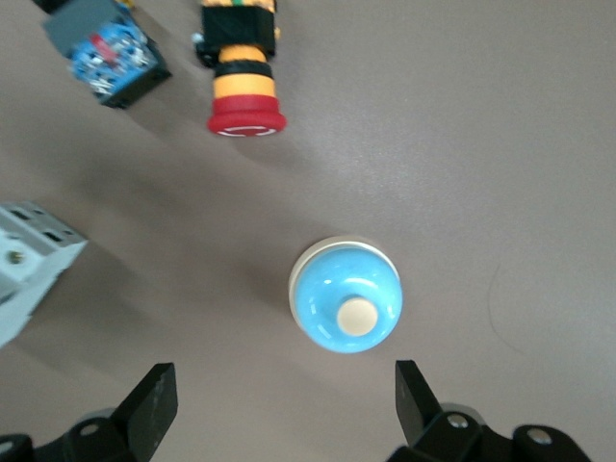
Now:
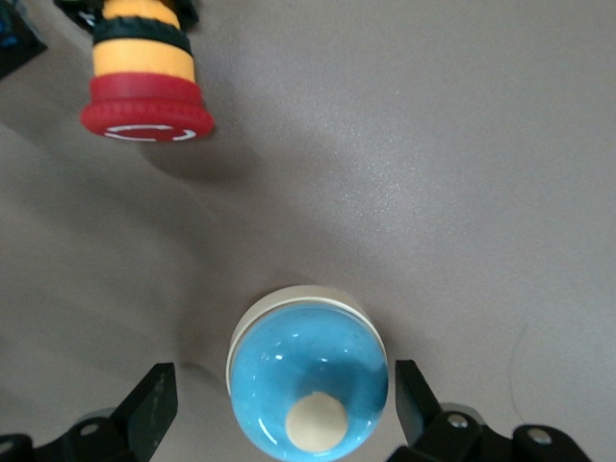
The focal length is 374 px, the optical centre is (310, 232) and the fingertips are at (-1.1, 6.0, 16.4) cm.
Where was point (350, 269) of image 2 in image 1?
[374, 224]
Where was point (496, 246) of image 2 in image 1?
[476, 207]
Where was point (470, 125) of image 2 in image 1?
[457, 122]
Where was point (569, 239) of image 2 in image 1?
[529, 202]
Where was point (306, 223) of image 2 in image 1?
[343, 192]
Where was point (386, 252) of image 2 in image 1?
[399, 212]
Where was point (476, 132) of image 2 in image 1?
[461, 126]
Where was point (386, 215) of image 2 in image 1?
[399, 185]
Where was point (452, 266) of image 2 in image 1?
[446, 222]
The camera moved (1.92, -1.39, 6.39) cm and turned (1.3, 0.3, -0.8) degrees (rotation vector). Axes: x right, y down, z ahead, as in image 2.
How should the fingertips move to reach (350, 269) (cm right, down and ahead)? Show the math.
In image 1: (374, 224)
Lens distortion: small
Corrected for the turn = (374, 224) rotated by (-1.3, -0.3, 0.8) degrees = (372, 233)
Parallax in y = 233 - 269 = -36 px
Pixels from centre = 233 - 232 = 1 px
Depth = (focal length * move down - pixels from centre * move ahead) / parallax = (374 * (-1.39) - 1 * 6.39) / (-36) = (-519.86 - 6.39) / (-36) = -526.25 / (-36) = 14.6 cm
Right of the camera = (x - centre x) * depth / focal length = (350 - 310) * 14.6 / 374 = 1.6 cm
Down from the camera = (y - centre y) * depth / focal length = (269 - 232) * 14.6 / 374 = 1.4 cm
From the fingertips = (right, down, depth) - fingertips = (1.6, 1.4, 14.6) - (-1.1, 6.0, 16.4) = (2.7, -4.6, -1.8) cm
Between the fingers? no
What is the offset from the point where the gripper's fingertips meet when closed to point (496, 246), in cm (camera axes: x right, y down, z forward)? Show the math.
In image 1: (476, 207)
Lens distortion: small
Corrected for the turn = (476, 207) rotated by (-1.3, -0.3, 0.8) degrees = (474, 218)
Parallax in y = 218 - 246 = -28 px
Pixels from centre = 218 - 232 = -14 px
Depth = (focal length * move down - pixels from centre * move ahead) / parallax = (374 * (-1.39) - (-14) * 6.39) / (-28) = (-519.86 - (-89.46)) / (-28) = -430.4 / (-28) = 15.4 cm
Right of the camera = (x - centre x) * depth / focal length = (496 - 310) * 15.4 / 374 = 7.7 cm
Down from the camera = (y - centre y) * depth / focal length = (246 - 232) * 15.4 / 374 = 0.6 cm
From the fingertips = (right, down, depth) - fingertips = (7.7, 0.6, 15.4) - (-1.1, 6.0, 16.4) = (8.8, -5.4, -1.0) cm
Between the fingers? no
